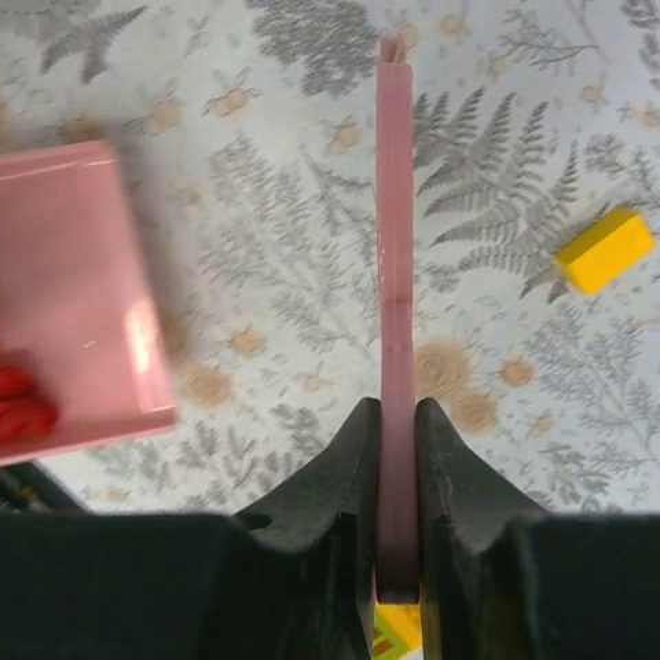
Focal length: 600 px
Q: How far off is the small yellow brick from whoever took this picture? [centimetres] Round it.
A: 34 centimeters
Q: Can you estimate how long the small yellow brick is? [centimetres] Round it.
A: 5 centimeters
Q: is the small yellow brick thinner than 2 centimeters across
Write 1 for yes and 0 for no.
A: 0
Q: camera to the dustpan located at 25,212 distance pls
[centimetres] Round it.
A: 30 centimeters
